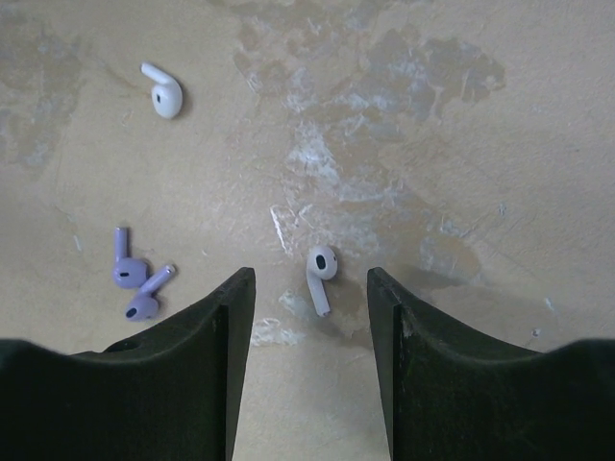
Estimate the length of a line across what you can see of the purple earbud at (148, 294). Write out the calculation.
Actual size: about 2.8 cm
Opposite edges: (136, 320), (163, 267)
Apparent size = sqrt((163 - 136)^2 + (320 - 267)^2) = 59 px
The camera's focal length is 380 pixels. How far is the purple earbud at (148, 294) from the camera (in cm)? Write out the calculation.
Distance = focal length * actual size / apparent size = 380 * 2.8 / 59 = 18.0 cm
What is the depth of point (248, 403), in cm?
18.5
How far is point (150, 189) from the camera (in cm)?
19.6
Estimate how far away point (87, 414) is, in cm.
4.5
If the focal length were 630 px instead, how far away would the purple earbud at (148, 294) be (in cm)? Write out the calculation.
Distance = focal length * actual size / apparent size = 630 * 2.8 / 59 = 29.9 cm
